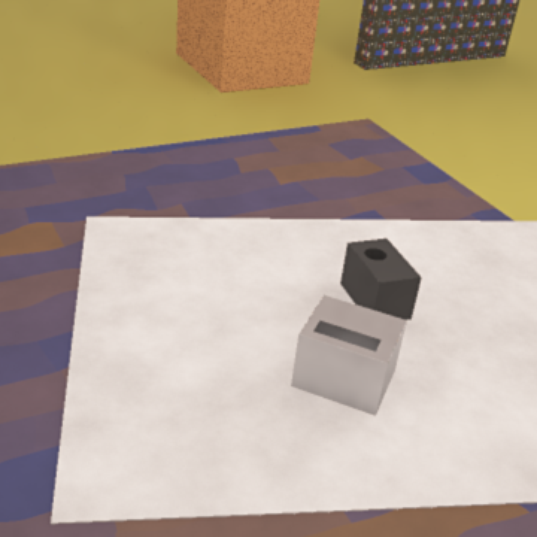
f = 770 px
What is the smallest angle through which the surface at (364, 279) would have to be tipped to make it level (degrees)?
89
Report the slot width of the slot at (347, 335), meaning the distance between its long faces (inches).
0.6
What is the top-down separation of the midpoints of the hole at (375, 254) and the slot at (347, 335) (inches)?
5.3
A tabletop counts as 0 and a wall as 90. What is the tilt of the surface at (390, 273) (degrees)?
2
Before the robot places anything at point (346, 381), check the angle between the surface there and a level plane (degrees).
90
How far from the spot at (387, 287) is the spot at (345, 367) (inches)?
4.5
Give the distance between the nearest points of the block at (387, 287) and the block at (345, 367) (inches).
1.9
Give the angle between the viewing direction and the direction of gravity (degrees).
57
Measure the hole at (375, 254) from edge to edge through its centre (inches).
0.8
